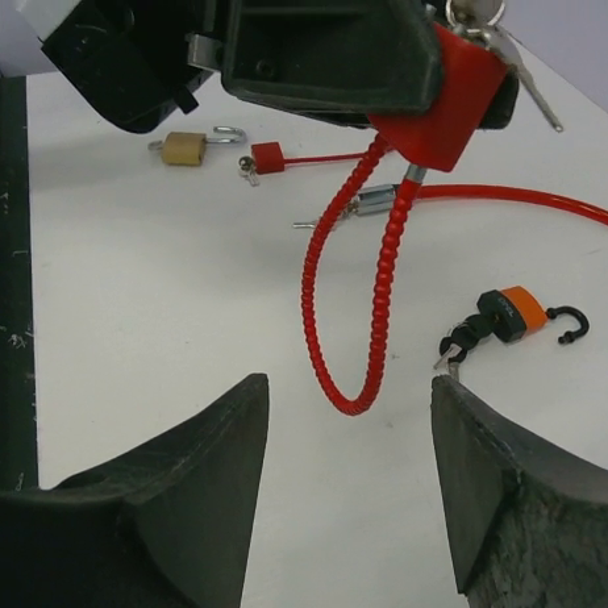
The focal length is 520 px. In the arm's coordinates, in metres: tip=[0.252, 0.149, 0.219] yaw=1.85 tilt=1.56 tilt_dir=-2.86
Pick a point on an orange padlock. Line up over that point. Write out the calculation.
Orange padlock: at (515, 316)
Where the gripper would land: (331, 572)
Gap right in the image ~ 0.143 m
Gap up in the image ~ 0.189 m
Image right, in the arm's axes = (cos(yaw), sin(yaw)) = (cos(1.85), sin(1.85)) = (-0.276, 0.961)
Image up, in the arm's axes = (-sin(yaw), cos(yaw)) = (-0.961, -0.276)
Move = gap right * image right + gap up * image up = 0.143 * (-0.276, 0.961) + 0.189 * (-0.961, -0.276) = (-0.221, 0.085) m
New position = tip + move = (0.252, 0.149) + (-0.221, 0.085) = (0.031, 0.234) m
Distance to move = sqrt((-0.221)**2 + 0.085**2) = 0.237 m
Lined up already (within 0.02 m)? 0.237 >= 0.02, so no
